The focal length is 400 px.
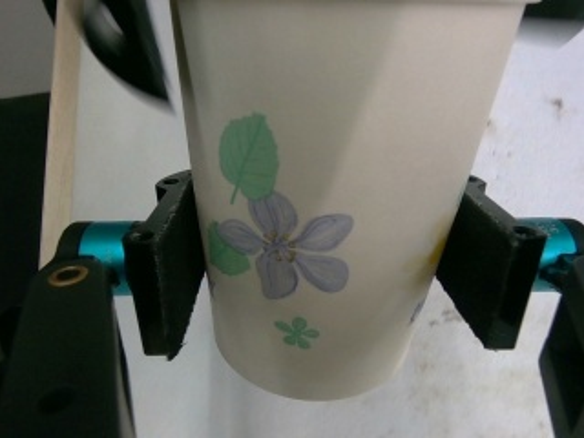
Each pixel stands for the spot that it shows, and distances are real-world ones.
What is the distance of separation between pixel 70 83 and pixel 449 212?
0.18 m

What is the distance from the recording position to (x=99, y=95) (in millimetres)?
187

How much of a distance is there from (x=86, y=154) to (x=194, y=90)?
132 mm

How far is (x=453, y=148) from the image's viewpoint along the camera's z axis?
0.07 meters

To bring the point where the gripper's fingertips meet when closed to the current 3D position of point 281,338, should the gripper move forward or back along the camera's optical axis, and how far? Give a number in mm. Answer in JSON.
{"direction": "back", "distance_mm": 25}

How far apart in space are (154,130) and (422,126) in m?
0.15

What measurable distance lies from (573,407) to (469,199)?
42mm

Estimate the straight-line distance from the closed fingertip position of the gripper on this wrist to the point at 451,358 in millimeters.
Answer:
104

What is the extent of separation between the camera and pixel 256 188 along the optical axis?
0.07 m

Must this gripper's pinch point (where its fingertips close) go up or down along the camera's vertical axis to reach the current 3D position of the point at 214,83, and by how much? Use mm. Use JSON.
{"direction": "up", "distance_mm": 28}

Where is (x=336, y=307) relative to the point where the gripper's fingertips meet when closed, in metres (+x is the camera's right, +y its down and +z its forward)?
(0.002, 0.012, -0.031)

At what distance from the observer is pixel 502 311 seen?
77mm

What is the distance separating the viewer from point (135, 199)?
174 millimetres

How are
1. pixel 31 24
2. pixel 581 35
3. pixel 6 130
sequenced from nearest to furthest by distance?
1. pixel 581 35
2. pixel 6 130
3. pixel 31 24

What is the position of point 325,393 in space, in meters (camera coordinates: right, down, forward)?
(0.008, 0.043, 0.097)

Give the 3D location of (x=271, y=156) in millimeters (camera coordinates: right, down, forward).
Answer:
(-4, -10, 66)

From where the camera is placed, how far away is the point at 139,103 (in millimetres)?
189

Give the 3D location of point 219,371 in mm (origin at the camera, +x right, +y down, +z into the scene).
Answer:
(-29, 61, 158)

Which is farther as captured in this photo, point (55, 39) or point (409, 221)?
point (55, 39)

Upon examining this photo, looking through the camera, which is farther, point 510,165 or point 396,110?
point 510,165

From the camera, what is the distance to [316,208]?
70 millimetres

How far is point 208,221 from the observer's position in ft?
0.27

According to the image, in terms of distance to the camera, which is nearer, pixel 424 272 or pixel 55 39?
pixel 424 272

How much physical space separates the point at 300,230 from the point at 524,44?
245 mm

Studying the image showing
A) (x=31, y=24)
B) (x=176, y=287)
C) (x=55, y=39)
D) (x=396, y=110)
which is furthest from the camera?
(x=31, y=24)

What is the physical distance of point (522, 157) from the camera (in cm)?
21.5

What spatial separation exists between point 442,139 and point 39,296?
70mm
